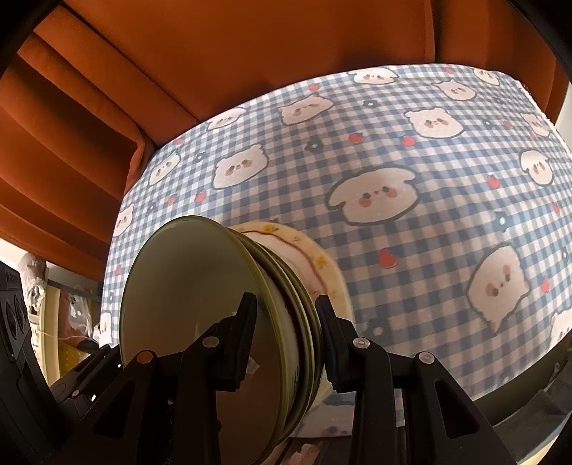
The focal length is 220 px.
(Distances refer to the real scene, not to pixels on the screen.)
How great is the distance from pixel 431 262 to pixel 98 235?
0.971 metres

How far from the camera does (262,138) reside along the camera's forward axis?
0.347 m

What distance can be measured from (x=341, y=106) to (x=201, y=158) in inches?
10.99

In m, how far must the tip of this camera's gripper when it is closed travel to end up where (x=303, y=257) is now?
0.066

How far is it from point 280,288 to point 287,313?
0.040ft

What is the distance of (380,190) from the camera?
0.796 feet

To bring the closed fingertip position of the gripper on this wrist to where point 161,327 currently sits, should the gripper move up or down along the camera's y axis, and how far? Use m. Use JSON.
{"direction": "down", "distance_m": 0.020}

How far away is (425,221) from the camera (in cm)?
21.1

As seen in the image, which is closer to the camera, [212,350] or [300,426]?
[212,350]

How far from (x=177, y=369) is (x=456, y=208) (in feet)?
0.966

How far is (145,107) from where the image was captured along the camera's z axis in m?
0.344

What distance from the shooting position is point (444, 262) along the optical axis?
18.9 centimetres

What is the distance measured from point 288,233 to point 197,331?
4.78 inches

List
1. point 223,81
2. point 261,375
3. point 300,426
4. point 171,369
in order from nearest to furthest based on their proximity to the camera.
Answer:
point 171,369 → point 261,375 → point 300,426 → point 223,81

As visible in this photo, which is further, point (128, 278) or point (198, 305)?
point (198, 305)

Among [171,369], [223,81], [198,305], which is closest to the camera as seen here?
[171,369]

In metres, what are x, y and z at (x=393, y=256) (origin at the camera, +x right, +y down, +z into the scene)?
(0.114, 0.012, 0.211)

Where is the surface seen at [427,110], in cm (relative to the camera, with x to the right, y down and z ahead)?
(24.3, -22.8, 26.2)

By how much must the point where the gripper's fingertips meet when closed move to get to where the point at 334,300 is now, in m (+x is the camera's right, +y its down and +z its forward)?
(0.040, 0.009, 0.045)

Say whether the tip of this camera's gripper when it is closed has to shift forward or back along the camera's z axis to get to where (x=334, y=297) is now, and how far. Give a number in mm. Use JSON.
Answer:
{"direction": "forward", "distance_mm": 46}

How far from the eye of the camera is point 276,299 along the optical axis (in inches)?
3.38

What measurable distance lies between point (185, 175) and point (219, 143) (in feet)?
0.304

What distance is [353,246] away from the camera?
23.0 cm

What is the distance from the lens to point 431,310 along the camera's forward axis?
17.8 centimetres

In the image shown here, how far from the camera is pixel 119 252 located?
0.381 m

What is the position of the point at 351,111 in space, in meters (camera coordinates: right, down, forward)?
(0.114, -0.224, 0.309)

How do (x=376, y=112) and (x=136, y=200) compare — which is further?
(x=136, y=200)
